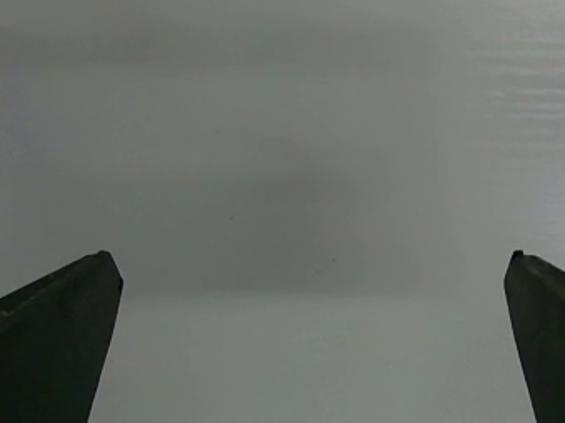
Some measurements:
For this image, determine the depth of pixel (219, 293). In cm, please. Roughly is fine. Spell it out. Twenty-five centimetres.
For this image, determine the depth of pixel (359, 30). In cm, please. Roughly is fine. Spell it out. Twenty-one centimetres.
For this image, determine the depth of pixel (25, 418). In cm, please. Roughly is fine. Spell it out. Eleven centimetres.
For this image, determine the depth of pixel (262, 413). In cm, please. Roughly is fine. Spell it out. Twenty-seven centimetres.
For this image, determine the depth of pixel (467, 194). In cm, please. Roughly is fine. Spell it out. Twenty-two centimetres.
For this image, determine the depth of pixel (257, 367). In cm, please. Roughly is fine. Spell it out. Twenty-six centimetres.
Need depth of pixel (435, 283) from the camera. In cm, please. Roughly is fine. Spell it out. Twenty-four centimetres.
